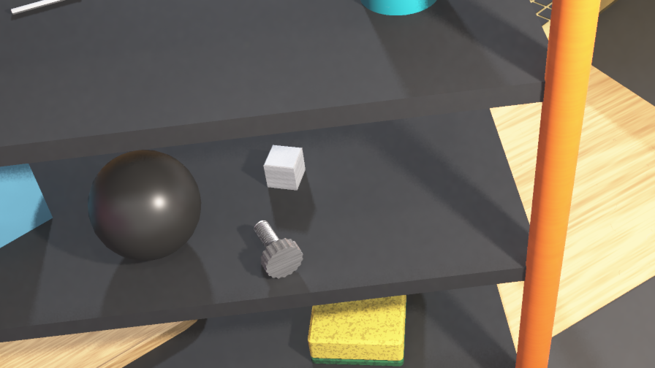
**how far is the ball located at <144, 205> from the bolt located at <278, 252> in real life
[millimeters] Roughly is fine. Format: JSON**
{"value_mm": 80}

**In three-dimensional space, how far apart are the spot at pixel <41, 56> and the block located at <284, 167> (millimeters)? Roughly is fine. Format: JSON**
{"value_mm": 165}

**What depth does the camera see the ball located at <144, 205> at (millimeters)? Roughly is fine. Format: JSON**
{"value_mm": 483}

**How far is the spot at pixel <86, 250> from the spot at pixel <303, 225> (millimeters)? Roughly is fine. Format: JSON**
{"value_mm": 137}

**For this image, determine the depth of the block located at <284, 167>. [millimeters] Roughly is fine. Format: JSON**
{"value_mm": 549}

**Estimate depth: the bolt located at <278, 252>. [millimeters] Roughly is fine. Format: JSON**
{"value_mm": 493}

